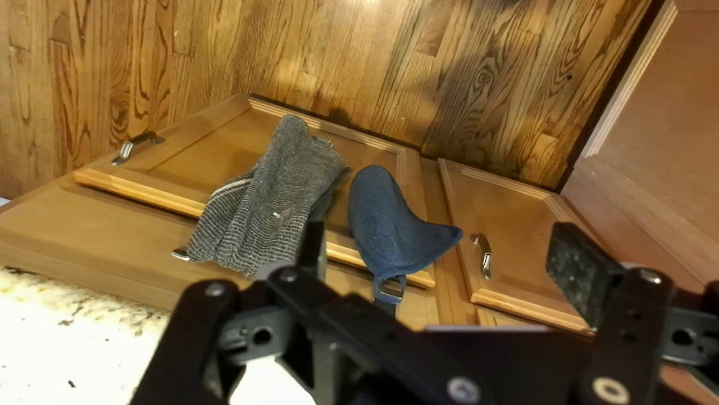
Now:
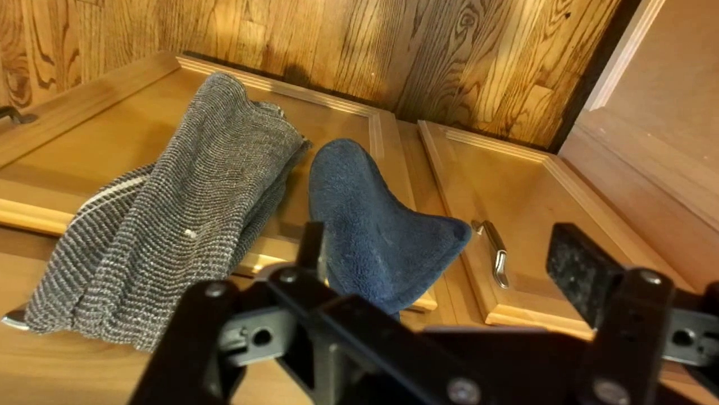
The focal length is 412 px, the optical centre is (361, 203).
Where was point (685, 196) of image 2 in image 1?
[650, 227]
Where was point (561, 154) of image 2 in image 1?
[563, 194]
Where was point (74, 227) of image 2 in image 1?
[211, 204]
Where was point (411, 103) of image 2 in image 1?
[434, 143]
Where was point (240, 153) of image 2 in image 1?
[305, 169]
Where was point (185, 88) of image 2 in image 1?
[255, 123]
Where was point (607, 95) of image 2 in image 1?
[599, 144]
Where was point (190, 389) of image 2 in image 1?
on the gripper
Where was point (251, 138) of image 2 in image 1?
[312, 161]
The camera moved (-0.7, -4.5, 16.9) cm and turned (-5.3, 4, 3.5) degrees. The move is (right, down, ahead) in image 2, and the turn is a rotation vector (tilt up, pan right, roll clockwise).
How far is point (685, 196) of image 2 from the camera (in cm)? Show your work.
Match in image 1: (650, 227)
Lens distortion: small
With the camera's turn undone = (650, 227) rotated by (5.3, -4, -3.5) degrees = (609, 173)
Parallax in x = 609 - 685 = -76 px
Pixels from centre = 609 - 361 = 248 px
Depth = (focal length · move right - pixels from centre · move ahead) / parallax = (412 · (-0.7) - 248 · 16.9) / (-76) = (-288.4 - 4191.2) / (-76) = -4479.6 / (-76) = 58.9 cm
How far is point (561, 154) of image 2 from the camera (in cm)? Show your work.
Match in image 1: (563, 194)
Lens distortion: small
With the camera's turn undone = (563, 194) rotated by (5.3, -4, -3.5) degrees = (528, 145)
Parallax in x = 528 - 561 = -33 px
Pixels from centre = 528 - 361 = 167 px
Depth = (focal length · move right - pixels from centre · move ahead) / parallax = (412 · (-0.7) - 167 · 16.9) / (-33) = (-288.4 - 2822.3) / (-33) = -3110.7 / (-33) = 94.3 cm
